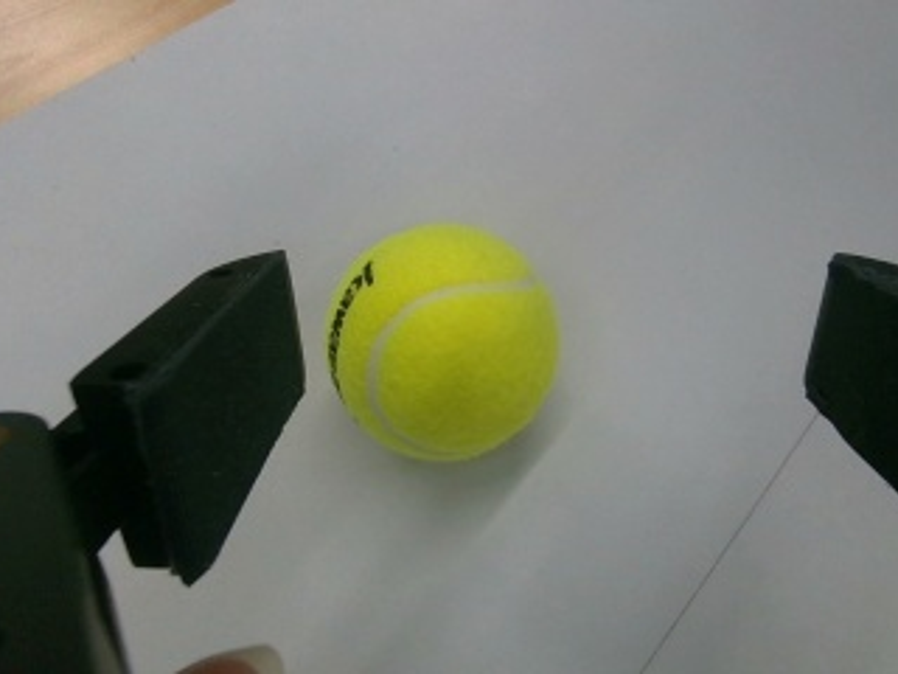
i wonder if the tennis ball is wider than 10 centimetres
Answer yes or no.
no
